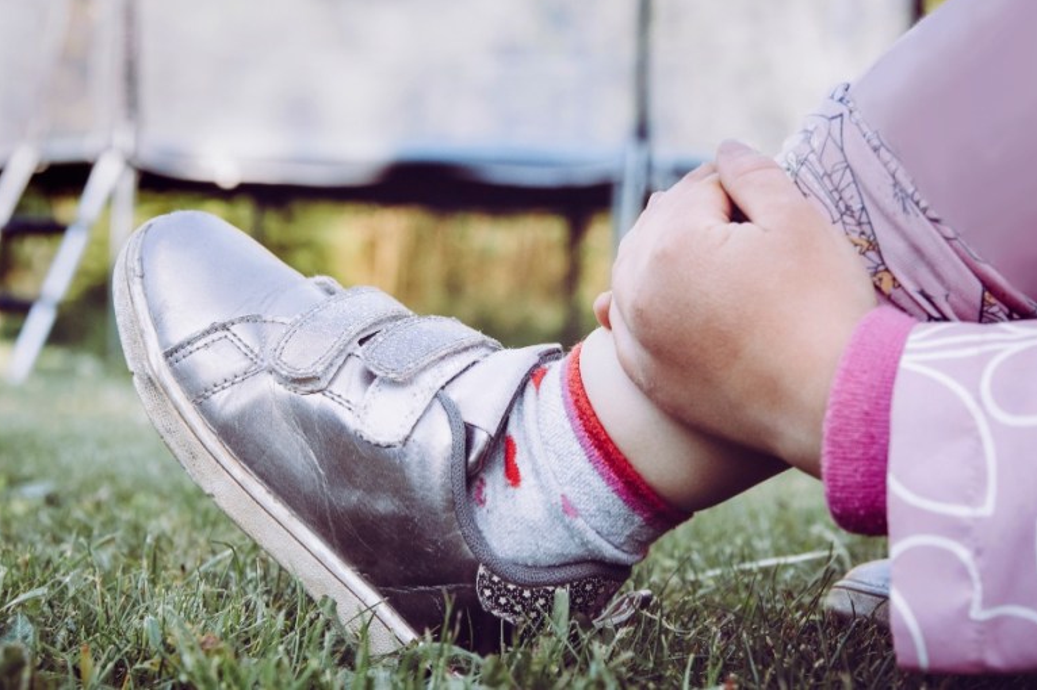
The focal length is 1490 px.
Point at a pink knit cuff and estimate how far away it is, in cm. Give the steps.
Location: (861, 422)
Edges: (848, 531), (879, 309)
Apparent size = sqrt((879 - 848)**2 + (531 - 309)**2) = 224 px
True size ~ 5.3 cm
Depth = focal length * true size / apparent size = 1490 * 5.3 / 224 = 35.3 cm
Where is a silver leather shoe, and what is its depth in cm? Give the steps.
Location: (335, 429)
Edges: (131, 238), (597, 613)
Apparent size = sqrt((597 - 131)**2 + (613 - 238)**2) = 598 px
True size ~ 18.0 cm
Depth = focal length * true size / apparent size = 1490 * 18.0 / 598 = 44.8 cm
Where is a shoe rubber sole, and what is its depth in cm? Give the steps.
Location: (243, 479)
Edges: (113, 280), (383, 650)
Apparent size = sqrt((383 - 113)**2 + (650 - 280)**2) = 458 px
True size ~ 14.3 cm
Depth = focal length * true size / apparent size = 1490 * 14.3 / 458 = 46.5 cm
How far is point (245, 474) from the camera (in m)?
0.463
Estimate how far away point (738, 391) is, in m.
0.373
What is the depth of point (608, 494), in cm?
42.3
